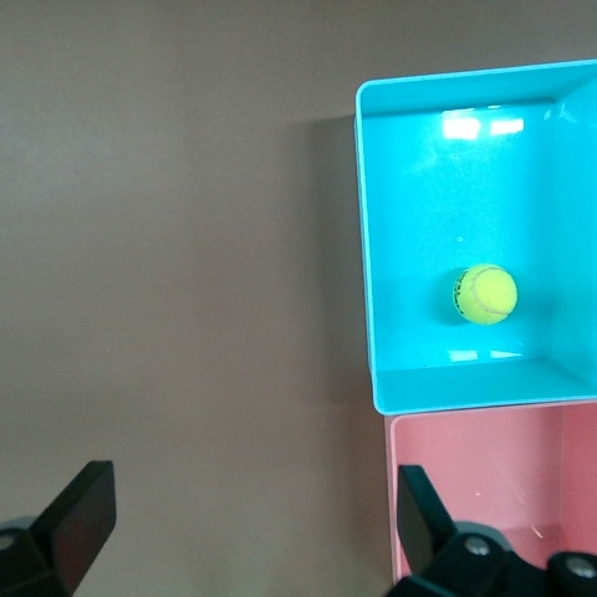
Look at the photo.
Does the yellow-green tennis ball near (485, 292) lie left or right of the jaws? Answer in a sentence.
Aligning the TCP with the yellow-green tennis ball near (485, 292) requires a shift to the right.
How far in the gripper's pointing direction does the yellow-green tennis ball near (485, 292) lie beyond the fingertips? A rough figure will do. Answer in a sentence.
The remaining forward travel before the fingers are even with the yellow-green tennis ball near (485, 292) is 34 cm.
